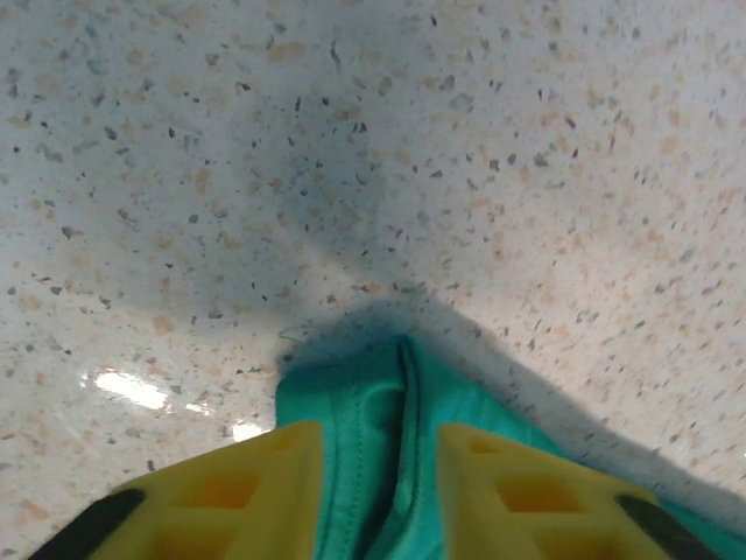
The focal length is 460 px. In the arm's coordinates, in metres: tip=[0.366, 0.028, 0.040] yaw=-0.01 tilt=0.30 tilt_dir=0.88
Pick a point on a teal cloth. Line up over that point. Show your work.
Teal cloth: at (379, 403)
Spot straight below the gripper: (368, 411)
Offset right in the picture ≈ 0.003 m
Offset up in the picture ≈ 0.002 m
Picture right, in the arm's axes = (cos(yaw), sin(yaw)) = (cos(-0.01), sin(-0.01)) = (1.000, -0.010)
Picture up, in the arm's axes = (-sin(yaw), cos(yaw)) = (0.010, 1.000)
Move = offset right * picture right + offset up * picture up = 0.003 * (1.000, -0.010) + 0.002 * (0.010, 1.000) = (0.003, 0.002) m
Goal = tip + move = (0.366, 0.028) + (0.003, 0.002) = (0.369, 0.030) m
Length of the move = sqrt(0.003^2 + 0.002^2) = 0.004 m
Lined up already (within 0.02 m)? 0.004 < 0.02, so yes
